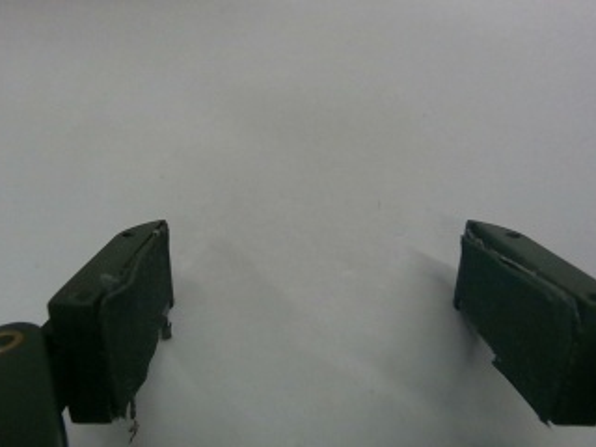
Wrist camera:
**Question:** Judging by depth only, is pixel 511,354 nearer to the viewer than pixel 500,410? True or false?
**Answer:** true

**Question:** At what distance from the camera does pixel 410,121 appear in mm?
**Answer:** 161 mm

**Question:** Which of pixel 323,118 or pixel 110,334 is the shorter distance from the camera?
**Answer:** pixel 110,334

